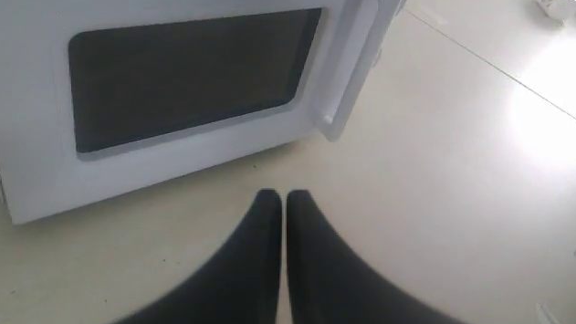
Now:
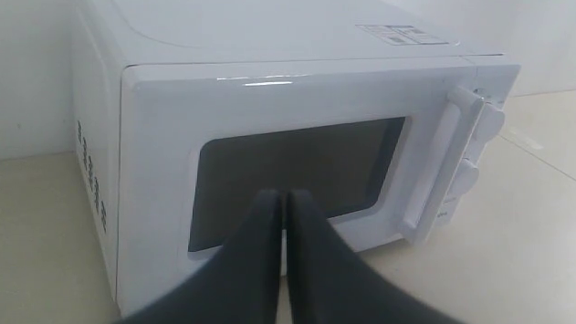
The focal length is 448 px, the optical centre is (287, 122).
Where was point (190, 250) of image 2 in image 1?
[79, 151]
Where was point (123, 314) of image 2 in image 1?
[14, 222]
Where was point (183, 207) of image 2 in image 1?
[58, 108]
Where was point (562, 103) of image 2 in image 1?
out of view
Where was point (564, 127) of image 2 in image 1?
[469, 0]
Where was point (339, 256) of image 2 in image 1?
on the gripper
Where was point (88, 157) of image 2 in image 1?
out of view
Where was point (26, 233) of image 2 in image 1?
out of view
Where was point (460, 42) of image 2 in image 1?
out of view
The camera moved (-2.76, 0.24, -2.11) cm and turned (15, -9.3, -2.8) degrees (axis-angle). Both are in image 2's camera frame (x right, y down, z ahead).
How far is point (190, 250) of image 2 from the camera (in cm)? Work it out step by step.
In image 1: (79, 151)
Lens distortion: small
Without the rotation = (79, 151) rotated by (-15, 9.3, 2.8) degrees = (151, 260)
Parallax in x = 151 - 190 = -39 px
Pixels from centre = 151 - 287 = -136 px
Depth = (focal length * move right - pixels from centre * move ahead) / parallax = (448 * (-2.76) - (-136) * (-2.11)) / (-39) = (-1236.48 - 286.96) / (-39) = -1523.44 / (-39) = 39.1 cm
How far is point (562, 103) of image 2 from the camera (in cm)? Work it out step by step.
In image 1: out of view, so can't triangulate
Depth by eye ~ 117.1 cm
